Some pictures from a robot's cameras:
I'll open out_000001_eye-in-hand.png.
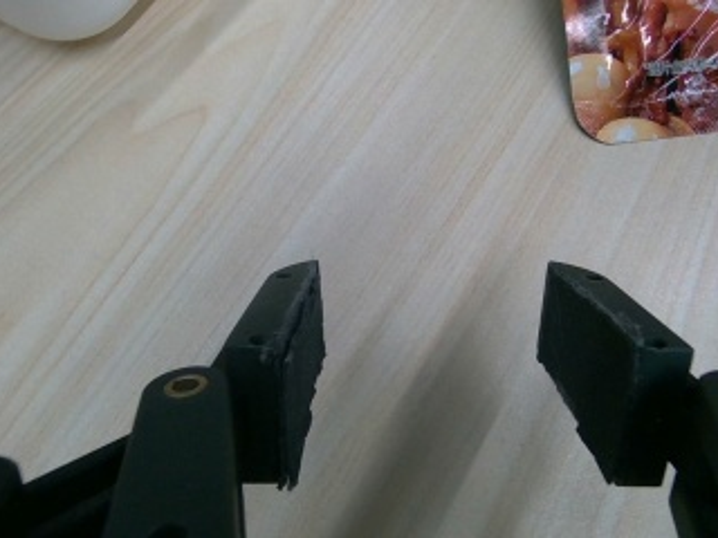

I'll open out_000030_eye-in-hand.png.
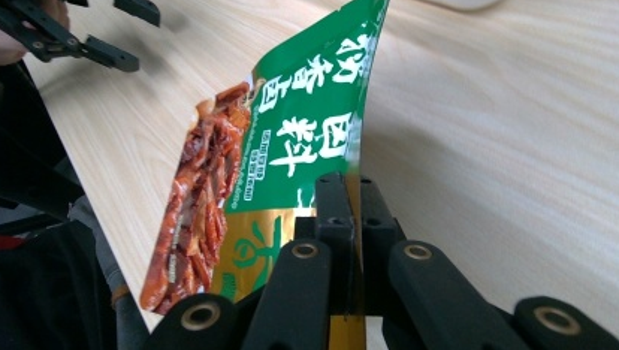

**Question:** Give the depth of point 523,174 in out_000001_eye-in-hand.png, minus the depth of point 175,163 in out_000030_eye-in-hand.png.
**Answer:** -0.117 metres.

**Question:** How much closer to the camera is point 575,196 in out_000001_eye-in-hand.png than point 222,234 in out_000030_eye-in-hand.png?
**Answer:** 0.057 metres.

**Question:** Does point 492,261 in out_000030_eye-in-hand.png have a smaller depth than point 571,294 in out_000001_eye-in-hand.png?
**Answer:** No.

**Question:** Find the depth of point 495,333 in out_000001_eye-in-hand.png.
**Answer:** 0.128 metres.

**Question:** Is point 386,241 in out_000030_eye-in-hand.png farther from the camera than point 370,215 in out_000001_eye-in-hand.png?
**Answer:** No.

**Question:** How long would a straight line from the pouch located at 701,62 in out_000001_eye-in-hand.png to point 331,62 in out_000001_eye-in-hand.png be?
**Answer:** 0.117 metres.

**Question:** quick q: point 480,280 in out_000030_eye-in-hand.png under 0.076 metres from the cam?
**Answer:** No.

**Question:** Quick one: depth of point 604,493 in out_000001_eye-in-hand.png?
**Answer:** 0.113 metres.

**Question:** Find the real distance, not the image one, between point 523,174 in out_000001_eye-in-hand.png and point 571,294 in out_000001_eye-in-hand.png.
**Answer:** 0.068 metres.

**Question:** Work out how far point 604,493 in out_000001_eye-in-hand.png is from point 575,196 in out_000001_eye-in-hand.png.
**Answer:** 0.081 metres.

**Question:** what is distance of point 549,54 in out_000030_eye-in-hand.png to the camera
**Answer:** 0.172 metres.

